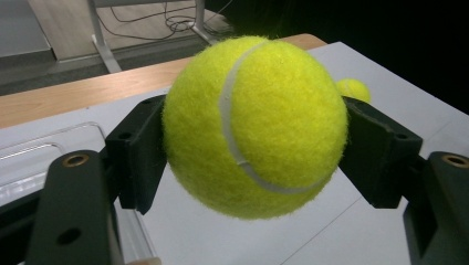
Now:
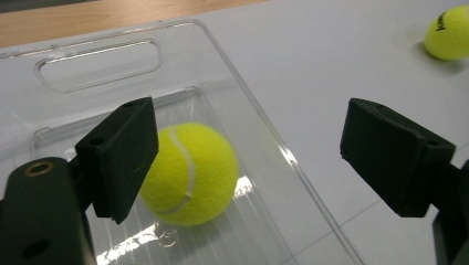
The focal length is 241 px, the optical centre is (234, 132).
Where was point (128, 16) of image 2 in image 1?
[60, 103]
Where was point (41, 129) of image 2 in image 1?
out of view
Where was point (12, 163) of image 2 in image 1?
out of view
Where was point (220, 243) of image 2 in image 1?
out of view
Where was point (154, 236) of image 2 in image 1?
out of view
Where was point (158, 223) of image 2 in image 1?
out of view
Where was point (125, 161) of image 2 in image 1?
on the gripper
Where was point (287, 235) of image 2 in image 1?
out of view
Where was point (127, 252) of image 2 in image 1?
out of view
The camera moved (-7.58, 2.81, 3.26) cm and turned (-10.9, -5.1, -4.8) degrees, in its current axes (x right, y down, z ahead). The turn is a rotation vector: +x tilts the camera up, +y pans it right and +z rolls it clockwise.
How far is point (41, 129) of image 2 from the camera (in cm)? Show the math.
Same point in image 1: out of view, so can't triangulate
Depth by eye ≈ 20.3 cm
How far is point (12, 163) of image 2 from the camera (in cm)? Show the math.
Same point in image 1: out of view, so can't triangulate
Depth by eye ≈ 18.6 cm
